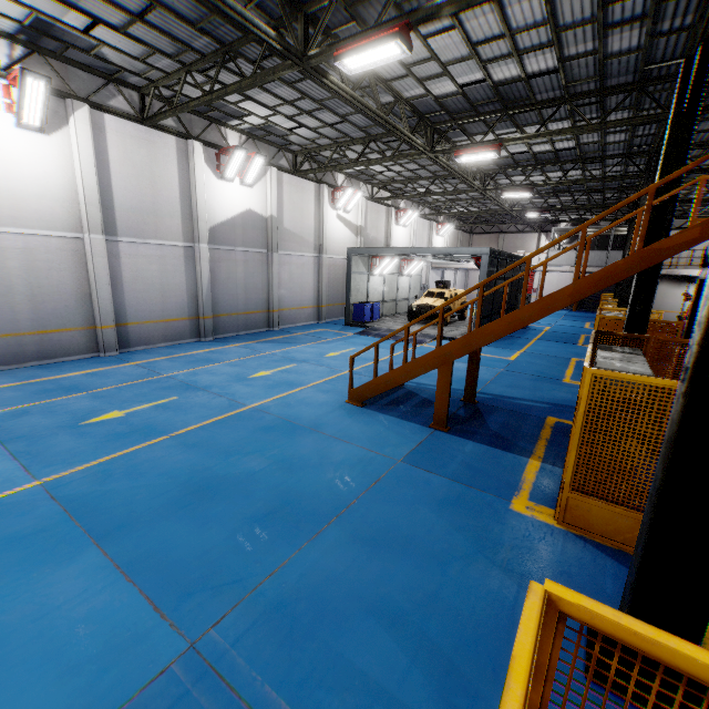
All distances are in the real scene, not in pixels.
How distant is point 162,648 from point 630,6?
13.7 m

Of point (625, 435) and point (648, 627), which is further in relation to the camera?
point (625, 435)

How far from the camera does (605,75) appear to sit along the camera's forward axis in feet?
34.5

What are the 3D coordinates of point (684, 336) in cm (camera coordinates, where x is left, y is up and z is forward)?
(-644, 36, 693)

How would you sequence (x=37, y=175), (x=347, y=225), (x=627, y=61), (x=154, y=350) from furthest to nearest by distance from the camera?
(x=347, y=225) > (x=154, y=350) > (x=37, y=175) > (x=627, y=61)

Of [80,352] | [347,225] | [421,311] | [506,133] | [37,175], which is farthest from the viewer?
[347,225]

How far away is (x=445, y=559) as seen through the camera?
4234 mm

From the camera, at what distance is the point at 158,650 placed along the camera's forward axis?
10.3 feet

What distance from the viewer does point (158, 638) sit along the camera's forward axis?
3227 millimetres

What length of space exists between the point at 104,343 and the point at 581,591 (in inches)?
570

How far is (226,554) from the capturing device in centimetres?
419

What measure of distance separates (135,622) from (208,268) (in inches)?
554

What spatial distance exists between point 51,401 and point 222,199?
35.0 ft

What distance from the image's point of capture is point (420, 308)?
21.3 metres

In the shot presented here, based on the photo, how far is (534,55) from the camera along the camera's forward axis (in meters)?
9.69

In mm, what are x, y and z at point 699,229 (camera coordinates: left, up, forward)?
(-4844, 1750, 4977)

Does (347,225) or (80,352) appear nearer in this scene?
(80,352)

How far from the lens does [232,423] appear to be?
7641mm

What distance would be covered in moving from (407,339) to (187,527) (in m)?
5.33

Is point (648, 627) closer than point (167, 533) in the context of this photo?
Yes

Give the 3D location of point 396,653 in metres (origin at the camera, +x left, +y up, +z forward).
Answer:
(-0.37, -2.68, 3.18)

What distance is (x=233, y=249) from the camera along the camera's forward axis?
1638 cm

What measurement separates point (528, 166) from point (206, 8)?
1696cm
